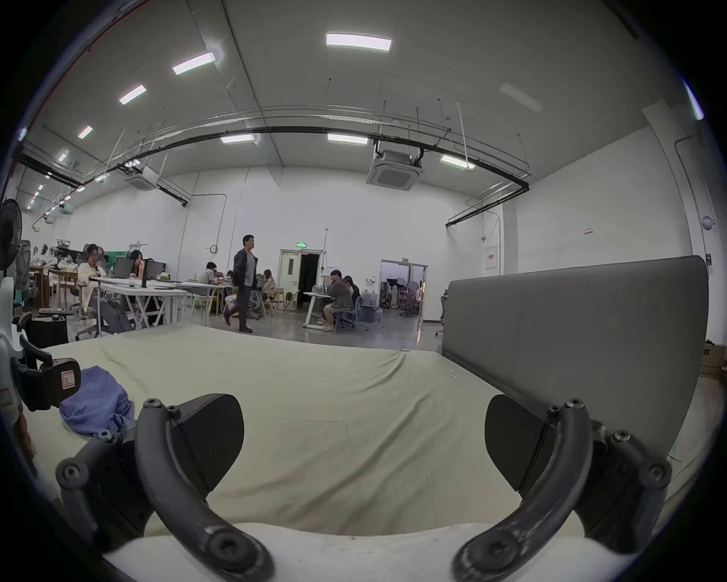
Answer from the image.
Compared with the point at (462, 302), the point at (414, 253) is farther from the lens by 6.3 meters.
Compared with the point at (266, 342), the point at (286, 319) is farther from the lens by 4.0 meters.
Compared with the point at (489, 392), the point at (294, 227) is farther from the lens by 6.2 meters.
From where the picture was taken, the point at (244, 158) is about 6.1 meters away.
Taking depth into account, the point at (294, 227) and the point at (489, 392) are 7.4 meters apart.
